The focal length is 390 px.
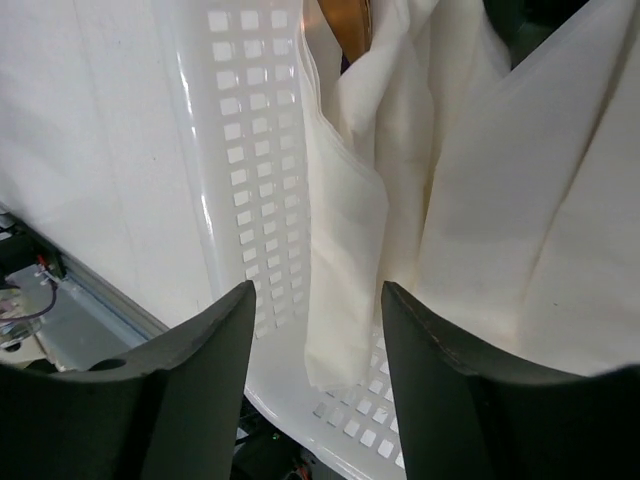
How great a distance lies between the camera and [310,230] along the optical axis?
0.211 metres

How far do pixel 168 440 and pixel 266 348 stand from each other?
0.158 meters

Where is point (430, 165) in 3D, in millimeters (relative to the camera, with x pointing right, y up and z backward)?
(52, 38, -184)

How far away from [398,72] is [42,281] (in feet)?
2.922

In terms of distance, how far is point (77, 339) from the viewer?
0.860m

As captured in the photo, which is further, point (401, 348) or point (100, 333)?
point (100, 333)

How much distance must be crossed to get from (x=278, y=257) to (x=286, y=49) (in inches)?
3.86

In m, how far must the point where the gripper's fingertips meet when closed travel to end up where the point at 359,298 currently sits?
0.048

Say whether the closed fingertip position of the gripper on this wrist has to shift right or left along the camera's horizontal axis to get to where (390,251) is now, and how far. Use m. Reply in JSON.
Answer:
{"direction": "right", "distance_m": 0.036}

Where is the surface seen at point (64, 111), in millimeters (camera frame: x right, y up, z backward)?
(-293, 153, -441)

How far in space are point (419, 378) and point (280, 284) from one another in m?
0.127

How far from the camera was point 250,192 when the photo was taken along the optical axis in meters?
0.178

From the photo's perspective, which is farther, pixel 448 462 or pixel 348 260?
pixel 348 260

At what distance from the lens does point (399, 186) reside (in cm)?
17.9

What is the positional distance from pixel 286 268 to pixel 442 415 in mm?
142

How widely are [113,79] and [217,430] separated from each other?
37.3 cm

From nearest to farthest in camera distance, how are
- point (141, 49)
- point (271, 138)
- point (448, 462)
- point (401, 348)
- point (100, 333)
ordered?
point (448, 462)
point (401, 348)
point (271, 138)
point (141, 49)
point (100, 333)

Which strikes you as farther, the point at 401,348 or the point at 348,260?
the point at 348,260

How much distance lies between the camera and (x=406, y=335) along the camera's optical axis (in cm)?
11.0

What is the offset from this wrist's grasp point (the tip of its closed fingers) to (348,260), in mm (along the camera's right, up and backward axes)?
(14, 10, -35)

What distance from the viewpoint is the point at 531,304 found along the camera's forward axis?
180 millimetres

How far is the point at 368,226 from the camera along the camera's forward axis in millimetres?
174

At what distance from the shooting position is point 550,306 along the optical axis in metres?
0.174

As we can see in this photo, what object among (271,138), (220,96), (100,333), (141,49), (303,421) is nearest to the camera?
(220,96)

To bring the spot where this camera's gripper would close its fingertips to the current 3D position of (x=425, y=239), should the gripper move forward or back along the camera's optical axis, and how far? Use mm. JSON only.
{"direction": "forward", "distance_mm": 45}

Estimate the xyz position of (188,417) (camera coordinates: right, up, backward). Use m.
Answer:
(-0.026, -0.034, -0.077)

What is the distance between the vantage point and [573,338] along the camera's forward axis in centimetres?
17.2
